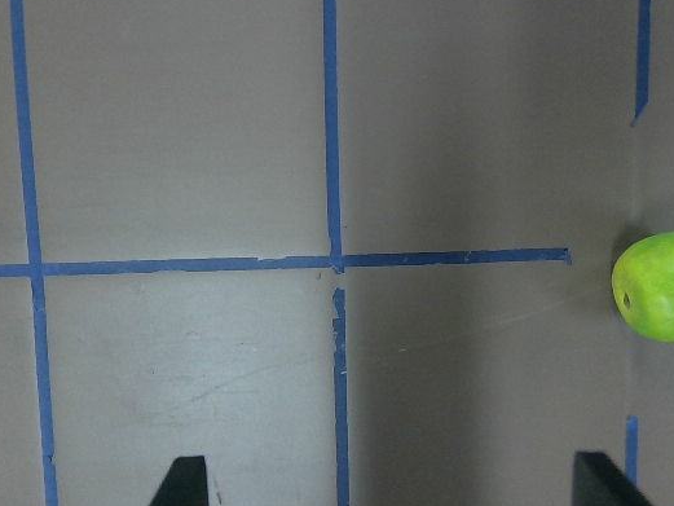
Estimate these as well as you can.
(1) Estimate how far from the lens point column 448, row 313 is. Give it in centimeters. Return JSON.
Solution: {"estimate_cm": 48.3}
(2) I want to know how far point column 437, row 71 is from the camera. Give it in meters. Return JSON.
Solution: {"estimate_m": 0.464}
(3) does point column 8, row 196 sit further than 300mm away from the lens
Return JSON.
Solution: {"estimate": true}
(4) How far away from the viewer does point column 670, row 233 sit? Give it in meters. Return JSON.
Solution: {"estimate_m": 0.440}
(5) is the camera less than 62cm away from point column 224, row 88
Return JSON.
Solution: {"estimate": true}
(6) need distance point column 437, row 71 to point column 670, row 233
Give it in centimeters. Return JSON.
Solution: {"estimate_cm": 21.2}
